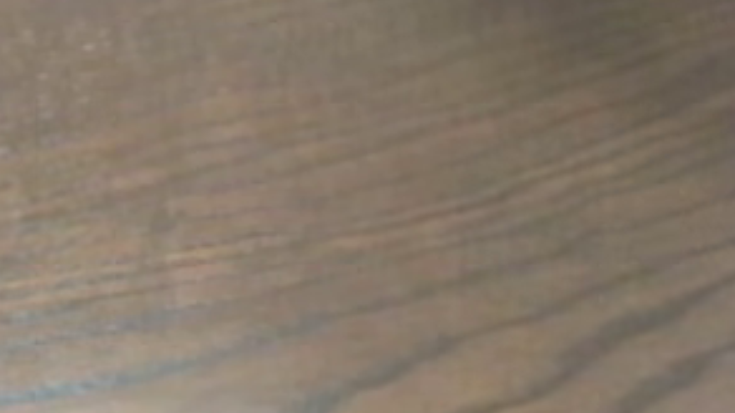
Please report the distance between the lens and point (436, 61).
28.6 cm.

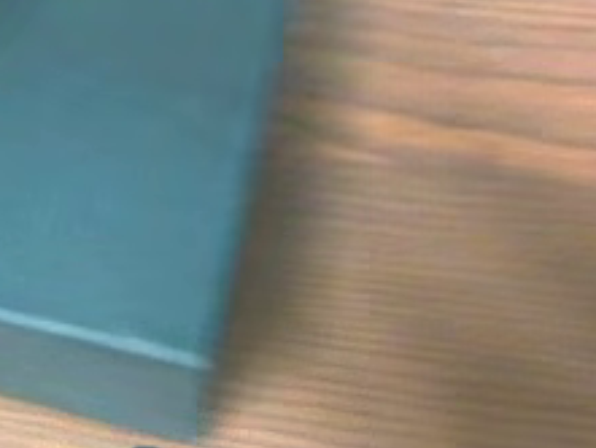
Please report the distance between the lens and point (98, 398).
25.6 cm.

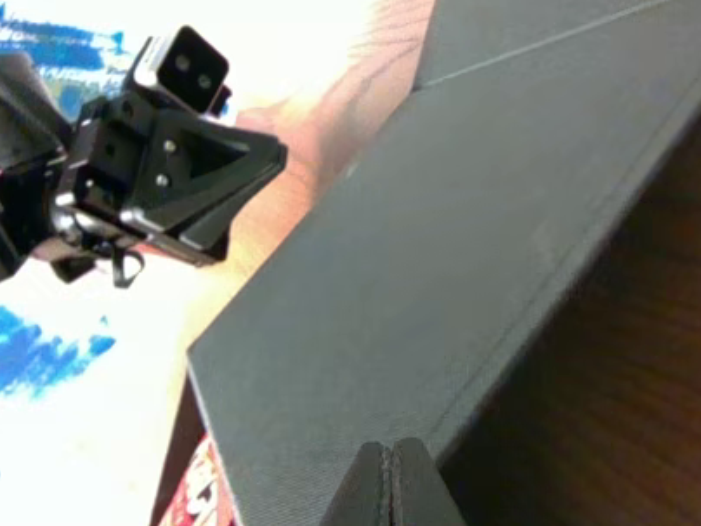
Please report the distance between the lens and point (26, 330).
118.8 cm.

